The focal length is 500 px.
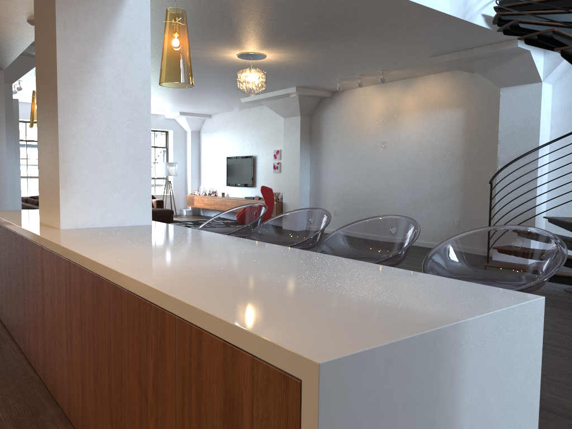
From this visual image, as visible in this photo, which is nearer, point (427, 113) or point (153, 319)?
point (153, 319)

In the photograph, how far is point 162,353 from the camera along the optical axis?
1.50m

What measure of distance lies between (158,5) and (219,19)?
0.73m

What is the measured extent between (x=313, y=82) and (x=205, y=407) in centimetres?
863

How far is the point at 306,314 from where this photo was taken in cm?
125

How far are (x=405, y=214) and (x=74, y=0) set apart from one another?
7.08 metres

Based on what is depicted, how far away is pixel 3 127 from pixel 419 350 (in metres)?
6.62

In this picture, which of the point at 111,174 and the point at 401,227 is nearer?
the point at 401,227

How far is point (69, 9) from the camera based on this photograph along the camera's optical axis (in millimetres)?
3049

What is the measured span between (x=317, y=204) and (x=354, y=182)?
124 cm

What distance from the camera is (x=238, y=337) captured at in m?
1.15

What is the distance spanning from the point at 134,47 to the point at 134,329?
2280 mm

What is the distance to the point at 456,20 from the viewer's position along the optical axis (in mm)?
5590

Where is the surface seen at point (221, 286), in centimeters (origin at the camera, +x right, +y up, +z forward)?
(-20, -23, 156)

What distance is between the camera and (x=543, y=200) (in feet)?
23.0

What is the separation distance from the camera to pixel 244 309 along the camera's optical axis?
129 centimetres

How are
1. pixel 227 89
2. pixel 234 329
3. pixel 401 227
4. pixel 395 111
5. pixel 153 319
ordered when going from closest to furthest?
pixel 234 329, pixel 153 319, pixel 401 227, pixel 395 111, pixel 227 89

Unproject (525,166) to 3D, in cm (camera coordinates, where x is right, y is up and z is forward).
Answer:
(339, 67, 699)

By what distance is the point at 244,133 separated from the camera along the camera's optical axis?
13170 mm

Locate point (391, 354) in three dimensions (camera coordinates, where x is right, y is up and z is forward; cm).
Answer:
(23, -30, 105)

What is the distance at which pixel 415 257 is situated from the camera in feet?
24.8

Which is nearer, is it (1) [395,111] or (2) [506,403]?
(2) [506,403]

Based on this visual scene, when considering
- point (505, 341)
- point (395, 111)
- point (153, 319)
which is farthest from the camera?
point (395, 111)
